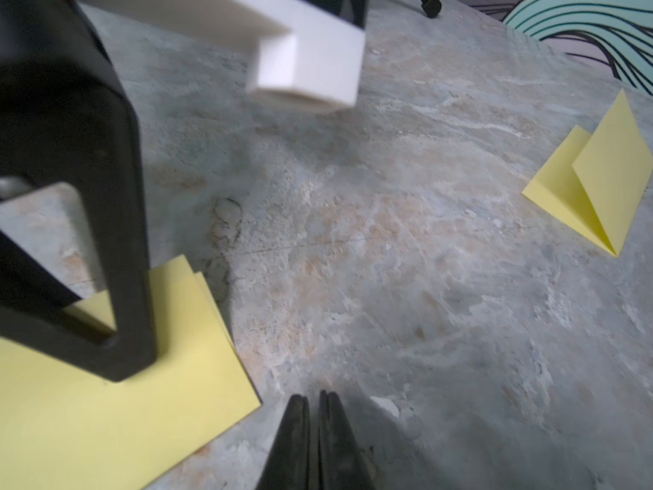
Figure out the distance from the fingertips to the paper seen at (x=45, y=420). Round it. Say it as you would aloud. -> Eight centimetres
